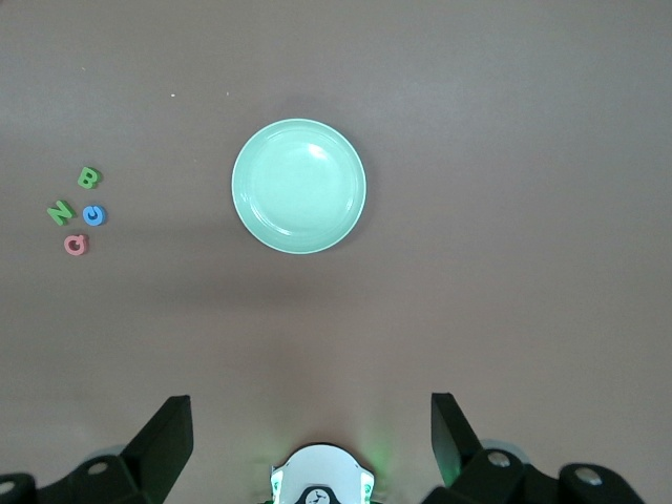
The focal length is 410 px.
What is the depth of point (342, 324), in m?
0.676
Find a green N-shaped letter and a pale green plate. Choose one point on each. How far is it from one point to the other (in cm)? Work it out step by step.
Green N-shaped letter: pixel (64, 212), depth ~ 63.6 cm
Pale green plate: pixel (297, 181), depth ~ 61.8 cm
Difference across the image ~ 37.3 cm
Depth difference = 63.6 - 61.8 = 1.8 cm
Total distance = sqrt(difference across the image**2 + depth difference**2) = sqrt(37.3**2 + 1.8**2) = 37.3 cm
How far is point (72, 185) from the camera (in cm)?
63.1
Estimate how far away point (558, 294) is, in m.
0.654
